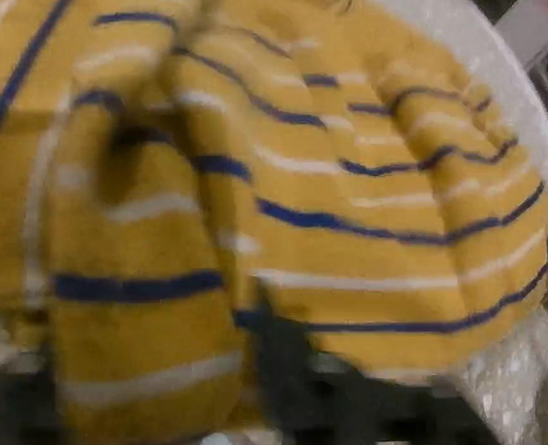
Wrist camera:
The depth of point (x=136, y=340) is 82 millimeters.
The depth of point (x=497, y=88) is 455 millimeters.
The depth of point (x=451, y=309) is 163 millimeters.
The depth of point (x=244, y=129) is 130 millimeters.
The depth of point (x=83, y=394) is 70 millimeters.
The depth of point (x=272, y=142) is 141 millimeters.
